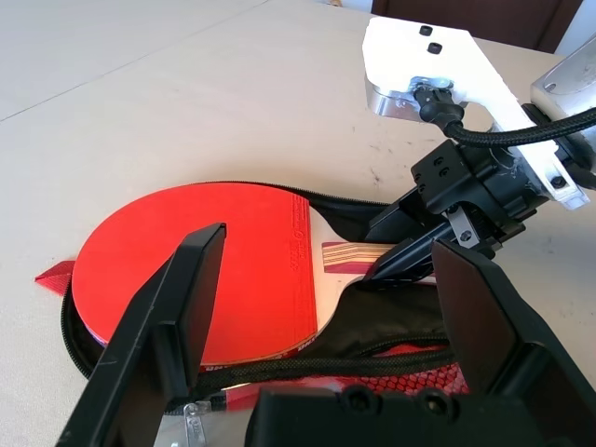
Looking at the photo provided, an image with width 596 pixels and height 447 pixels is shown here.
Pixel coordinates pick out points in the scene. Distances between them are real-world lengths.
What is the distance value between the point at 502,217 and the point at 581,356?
0.120 meters

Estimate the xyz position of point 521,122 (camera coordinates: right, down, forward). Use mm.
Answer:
(105, -48, 170)

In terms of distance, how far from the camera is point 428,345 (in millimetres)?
223

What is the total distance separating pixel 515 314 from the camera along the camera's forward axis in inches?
3.31

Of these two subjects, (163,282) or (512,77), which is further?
(512,77)

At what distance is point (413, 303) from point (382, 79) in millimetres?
145

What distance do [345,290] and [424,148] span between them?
0.650 ft

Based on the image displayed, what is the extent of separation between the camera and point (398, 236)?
26.6 cm

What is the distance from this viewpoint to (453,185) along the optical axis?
19.5 centimetres

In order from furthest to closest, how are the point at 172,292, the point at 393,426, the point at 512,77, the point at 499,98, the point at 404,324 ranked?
1. the point at 512,77
2. the point at 404,324
3. the point at 499,98
4. the point at 172,292
5. the point at 393,426

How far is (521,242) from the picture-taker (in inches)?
11.92

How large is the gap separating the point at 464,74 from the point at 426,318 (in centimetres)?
14.7

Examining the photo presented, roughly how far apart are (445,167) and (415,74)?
0.061 meters

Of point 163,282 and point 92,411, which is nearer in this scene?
point 92,411

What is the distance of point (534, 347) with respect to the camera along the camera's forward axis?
7.7 cm

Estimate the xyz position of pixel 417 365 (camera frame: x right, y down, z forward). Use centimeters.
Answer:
(6.5, 7.6, 19.8)

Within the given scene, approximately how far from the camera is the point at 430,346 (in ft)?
0.732

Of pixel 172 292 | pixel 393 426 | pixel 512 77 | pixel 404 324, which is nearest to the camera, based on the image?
pixel 393 426

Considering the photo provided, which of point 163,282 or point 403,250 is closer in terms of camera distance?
point 163,282

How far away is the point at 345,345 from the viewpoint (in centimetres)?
22.3

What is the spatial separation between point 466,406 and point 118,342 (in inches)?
2.57

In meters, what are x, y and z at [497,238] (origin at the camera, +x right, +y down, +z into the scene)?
(0.111, 0.007, 0.202)

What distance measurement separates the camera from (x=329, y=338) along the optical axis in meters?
0.224
